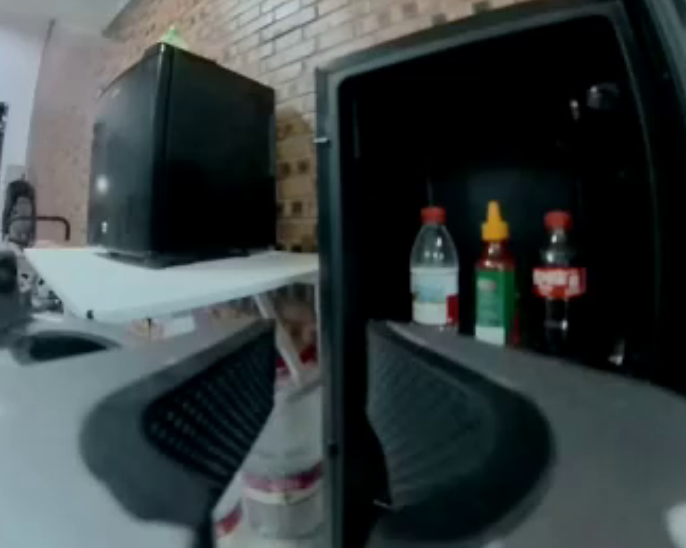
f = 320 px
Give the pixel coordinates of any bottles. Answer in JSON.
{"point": [495, 277]}

